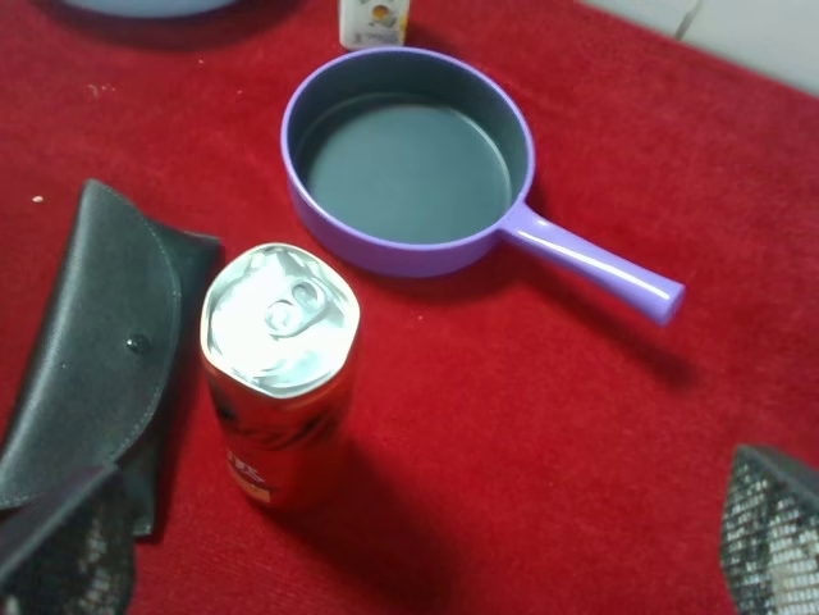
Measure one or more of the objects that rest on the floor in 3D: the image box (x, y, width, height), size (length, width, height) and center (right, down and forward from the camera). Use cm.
1. red soda can: [201, 243, 159, 264]; [5.8, 4.9, 14.9]; [-5.2, 3.9, 32.1] cm
2. purple toy frying pan: [280, 47, 403, 277]; [22.7, 14.4, 5.7]; [3.9, -7.6, 44.8] cm

